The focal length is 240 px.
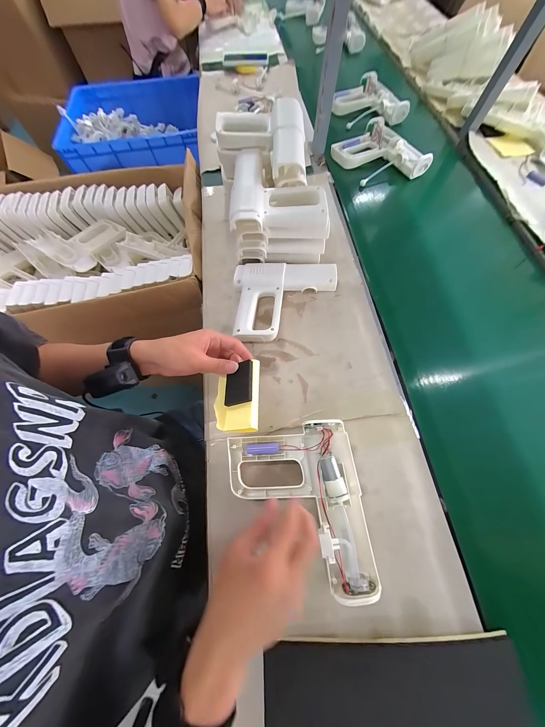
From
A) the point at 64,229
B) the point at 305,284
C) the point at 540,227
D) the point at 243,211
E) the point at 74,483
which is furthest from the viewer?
the point at 64,229

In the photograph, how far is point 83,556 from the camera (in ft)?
0.718

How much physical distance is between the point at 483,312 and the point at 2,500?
119.1cm

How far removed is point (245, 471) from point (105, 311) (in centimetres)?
45.2

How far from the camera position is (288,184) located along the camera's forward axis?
450 mm

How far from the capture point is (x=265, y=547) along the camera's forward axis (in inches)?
9.27

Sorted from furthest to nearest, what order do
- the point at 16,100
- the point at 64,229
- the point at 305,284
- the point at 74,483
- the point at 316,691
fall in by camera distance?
the point at 16,100 → the point at 64,229 → the point at 305,284 → the point at 316,691 → the point at 74,483

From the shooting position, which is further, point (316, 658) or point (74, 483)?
point (316, 658)

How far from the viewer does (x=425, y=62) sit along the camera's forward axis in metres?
0.832

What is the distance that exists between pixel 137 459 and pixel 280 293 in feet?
1.253

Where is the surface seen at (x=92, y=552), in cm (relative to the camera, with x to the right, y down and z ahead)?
(-17.4, 18.3, 22.7)

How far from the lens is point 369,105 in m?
0.750

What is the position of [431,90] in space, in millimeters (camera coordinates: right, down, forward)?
(509, -876, 756)

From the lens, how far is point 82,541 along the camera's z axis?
218mm

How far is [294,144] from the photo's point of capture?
49.0cm

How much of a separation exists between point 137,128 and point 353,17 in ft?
3.642

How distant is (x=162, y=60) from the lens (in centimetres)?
106.5

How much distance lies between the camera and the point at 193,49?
1045mm

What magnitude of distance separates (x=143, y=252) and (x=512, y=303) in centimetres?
113.2

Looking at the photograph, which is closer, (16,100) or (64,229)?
(64,229)

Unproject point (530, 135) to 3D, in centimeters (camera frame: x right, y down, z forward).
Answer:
(71.1, -62.7, 64.8)

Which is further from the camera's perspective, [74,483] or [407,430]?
[407,430]

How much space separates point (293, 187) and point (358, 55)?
108.5 centimetres
